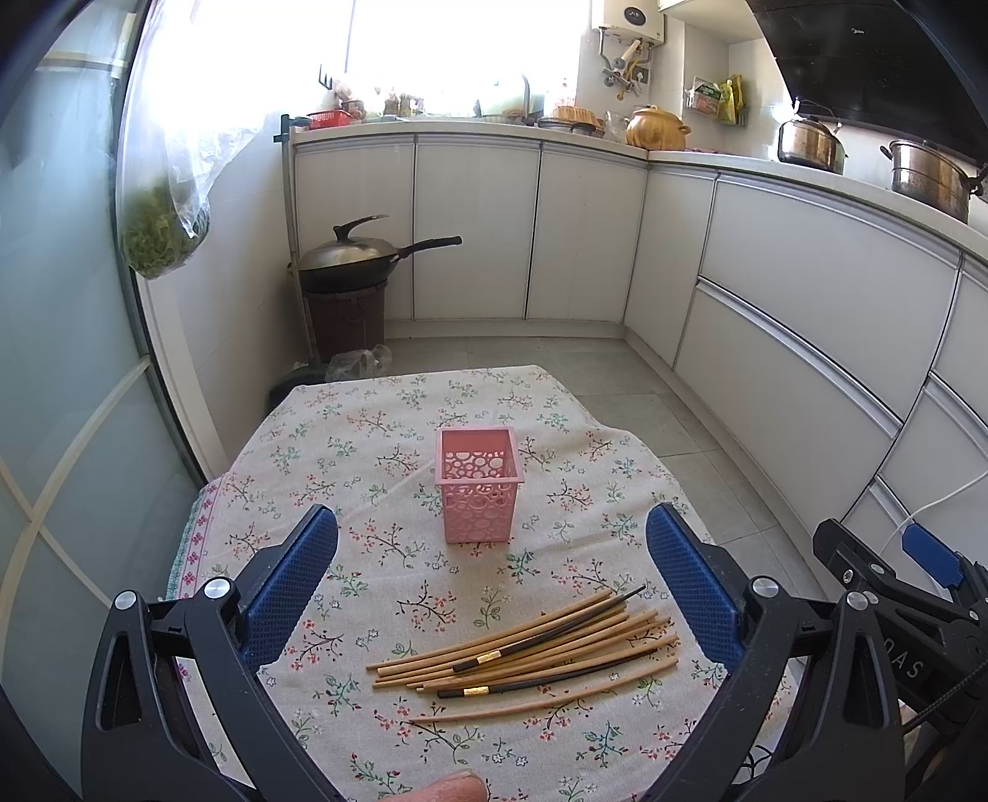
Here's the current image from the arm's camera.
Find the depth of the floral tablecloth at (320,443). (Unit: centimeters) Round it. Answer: Close to 49 cm.
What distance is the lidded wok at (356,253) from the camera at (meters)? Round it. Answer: It's 0.91 m away.
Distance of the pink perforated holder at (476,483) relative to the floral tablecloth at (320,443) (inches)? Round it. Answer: I'd say 11 in.
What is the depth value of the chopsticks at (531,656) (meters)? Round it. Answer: 0.28 m.
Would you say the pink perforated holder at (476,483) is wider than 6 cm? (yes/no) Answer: yes
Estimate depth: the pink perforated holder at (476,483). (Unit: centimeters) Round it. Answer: I'd estimate 32 cm.
